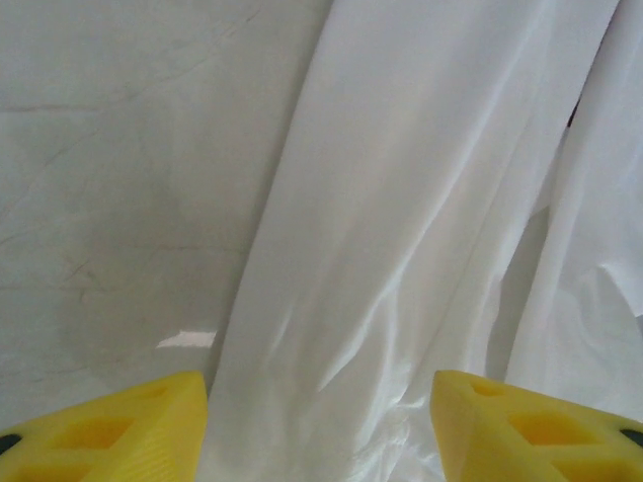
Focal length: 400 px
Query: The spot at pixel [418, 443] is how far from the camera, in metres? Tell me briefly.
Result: About 0.159 m.
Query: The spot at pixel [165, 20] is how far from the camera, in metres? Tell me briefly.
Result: About 0.093 m.
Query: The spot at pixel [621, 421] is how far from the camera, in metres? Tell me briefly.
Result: About 0.067 m.
